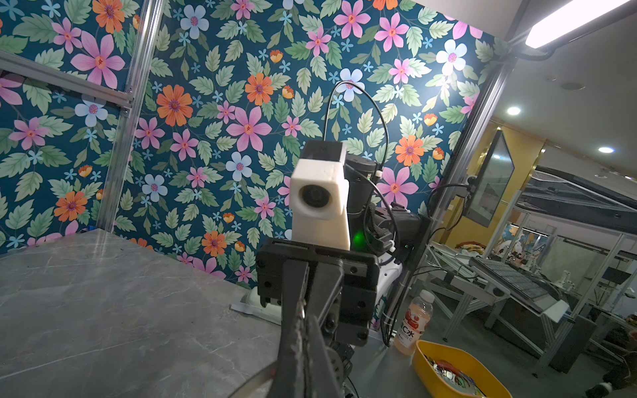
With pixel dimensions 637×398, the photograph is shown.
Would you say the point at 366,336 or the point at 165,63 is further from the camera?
the point at 165,63

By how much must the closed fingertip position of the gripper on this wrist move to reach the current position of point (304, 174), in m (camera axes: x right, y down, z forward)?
(0.000, -0.067, 0.048)

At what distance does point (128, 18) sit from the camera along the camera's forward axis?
24.37 inches

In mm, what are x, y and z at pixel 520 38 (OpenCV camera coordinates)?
(547, -387, 566)

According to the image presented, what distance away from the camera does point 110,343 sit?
0.419 metres

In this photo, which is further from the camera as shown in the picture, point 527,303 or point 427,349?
point 427,349

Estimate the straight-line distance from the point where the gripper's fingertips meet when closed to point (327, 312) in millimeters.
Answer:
60

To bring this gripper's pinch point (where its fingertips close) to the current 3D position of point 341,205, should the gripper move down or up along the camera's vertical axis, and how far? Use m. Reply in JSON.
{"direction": "up", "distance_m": 0.048}

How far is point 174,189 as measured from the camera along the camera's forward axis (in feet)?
2.481

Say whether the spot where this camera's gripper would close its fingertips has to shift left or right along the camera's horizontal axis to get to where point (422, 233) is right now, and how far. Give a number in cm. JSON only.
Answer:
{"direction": "right", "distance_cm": 24.6}

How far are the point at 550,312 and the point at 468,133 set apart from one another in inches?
17.97

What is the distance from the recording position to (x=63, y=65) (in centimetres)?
51.5

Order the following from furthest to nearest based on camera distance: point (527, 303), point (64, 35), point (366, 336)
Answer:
point (64, 35) → point (527, 303) → point (366, 336)

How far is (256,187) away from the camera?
747 millimetres

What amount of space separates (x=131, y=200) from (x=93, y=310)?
1.325ft

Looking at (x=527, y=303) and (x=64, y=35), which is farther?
(x=64, y=35)

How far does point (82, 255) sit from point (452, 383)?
1.084 metres

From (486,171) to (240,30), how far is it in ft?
2.550

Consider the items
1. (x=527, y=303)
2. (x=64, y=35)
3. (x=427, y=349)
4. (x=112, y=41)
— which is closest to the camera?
(x=527, y=303)

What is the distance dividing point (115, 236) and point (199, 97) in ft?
1.619

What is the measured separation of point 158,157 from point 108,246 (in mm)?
291

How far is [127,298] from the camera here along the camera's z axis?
1.708ft

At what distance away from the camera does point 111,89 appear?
0.626 meters

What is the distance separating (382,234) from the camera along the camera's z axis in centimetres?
29.7

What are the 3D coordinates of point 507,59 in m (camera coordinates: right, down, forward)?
(0.564, -0.371, 0.622)

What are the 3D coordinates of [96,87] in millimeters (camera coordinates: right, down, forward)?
(-546, -280, 582)

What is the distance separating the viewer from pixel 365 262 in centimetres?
18.9
